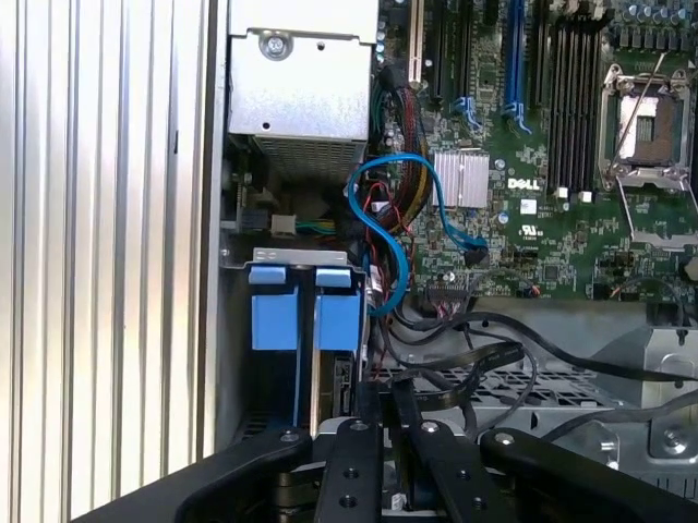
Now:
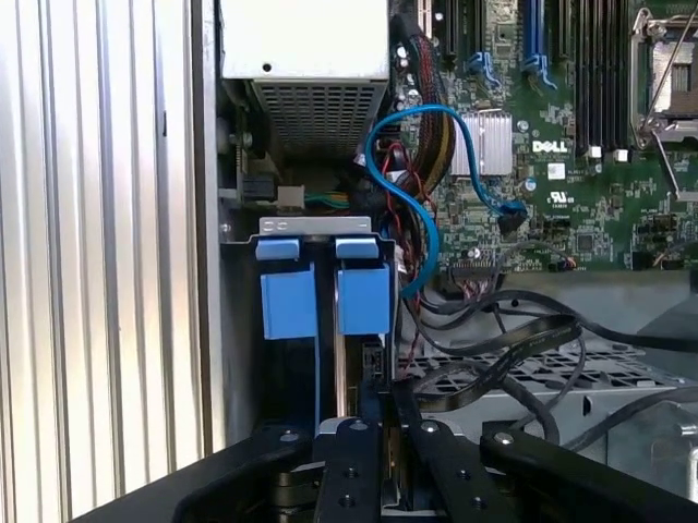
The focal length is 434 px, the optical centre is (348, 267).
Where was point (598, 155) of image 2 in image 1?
[564, 195]
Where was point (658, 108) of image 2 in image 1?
[623, 155]
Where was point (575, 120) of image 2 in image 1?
[547, 161]
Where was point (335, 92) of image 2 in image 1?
[323, 145]
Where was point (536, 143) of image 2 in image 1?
[511, 180]
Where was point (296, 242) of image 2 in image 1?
[282, 270]
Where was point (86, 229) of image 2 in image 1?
[100, 235]
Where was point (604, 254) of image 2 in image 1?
[568, 284]
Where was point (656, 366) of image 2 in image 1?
[603, 389]
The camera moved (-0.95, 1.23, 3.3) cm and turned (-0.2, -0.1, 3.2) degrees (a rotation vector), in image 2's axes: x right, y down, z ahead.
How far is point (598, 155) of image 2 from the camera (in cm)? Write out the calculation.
Match in image 1: (564, 195)
Lens distortion: small
With the camera's turn undone = (564, 195) rotated by (0.2, 0.1, -3.2) degrees = (561, 181)
Shift in x = 561 - 598 = -37 px
Pixels from centre = 561 - 348 = 213 px
Depth = (focal length × move right - pixels from centre × move ahead) / shift = (434 × (-0.95) - 213 × 3.3) / (-37) = (-412.3 - 702.9) / (-37) = -1115.2 / (-37) = 30.1 cm
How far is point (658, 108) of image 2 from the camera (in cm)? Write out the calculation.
Match in image 1: (623, 155)
Lens distortion: small
With the camera's turn undone = (623, 155) rotated by (0.2, 0.1, -3.2) degrees = (618, 138)
Shift in x = 618 - 658 = -40 px
Pixels from centre = 618 - 348 = 270 px
Depth = (focal length × move right - pixels from centre × move ahead) / shift = (434 × (-0.95) - 270 × 3.3) / (-40) = (-412.3 - 891) / (-40) = -1303.3 / (-40) = 32.6 cm
